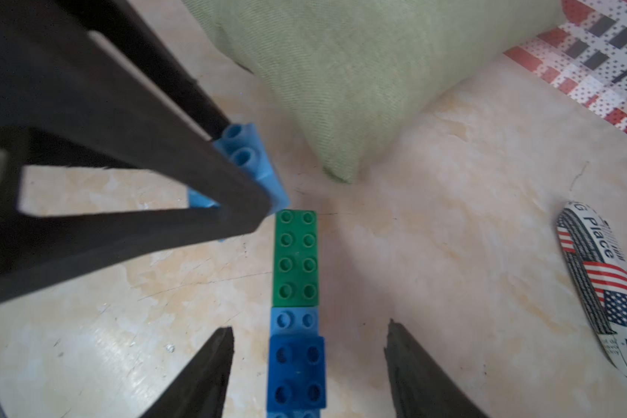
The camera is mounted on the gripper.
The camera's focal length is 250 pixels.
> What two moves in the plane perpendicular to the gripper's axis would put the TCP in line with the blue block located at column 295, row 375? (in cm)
left by 0.7 centimeters; down by 5.5 centimeters
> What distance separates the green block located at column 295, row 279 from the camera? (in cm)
about 17.3 centimeters
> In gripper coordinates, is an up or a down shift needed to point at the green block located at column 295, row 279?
down
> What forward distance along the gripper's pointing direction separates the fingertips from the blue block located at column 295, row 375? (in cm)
about 2.3 centimeters
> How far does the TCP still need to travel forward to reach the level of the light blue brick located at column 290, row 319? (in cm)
about 5.2 centimeters
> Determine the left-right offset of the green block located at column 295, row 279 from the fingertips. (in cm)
left by 0.9 centimeters
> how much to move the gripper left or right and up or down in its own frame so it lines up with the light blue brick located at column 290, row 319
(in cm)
left by 1.1 centimeters; down by 4.8 centimeters
